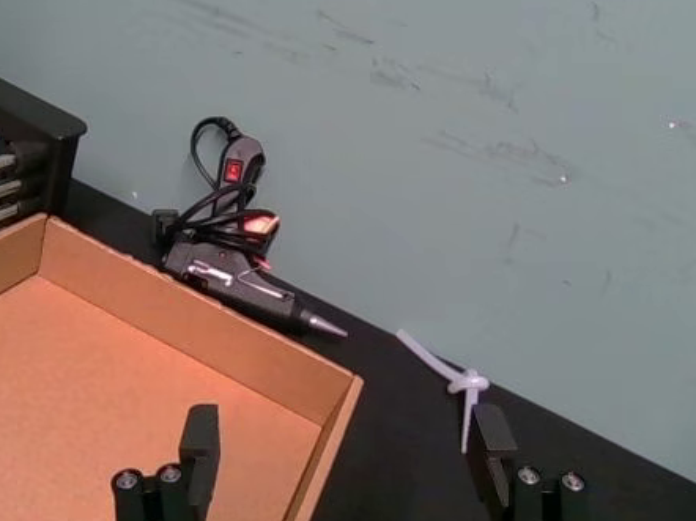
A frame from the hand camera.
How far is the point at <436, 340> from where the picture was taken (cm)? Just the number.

43.8

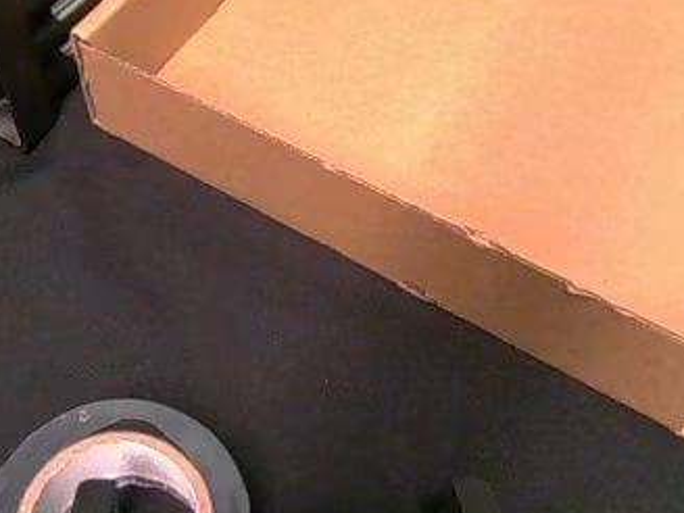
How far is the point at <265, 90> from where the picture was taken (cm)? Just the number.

27.5

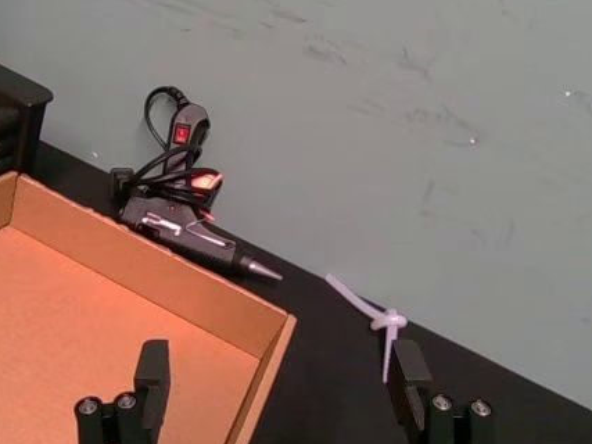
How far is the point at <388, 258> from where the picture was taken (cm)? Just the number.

42.6

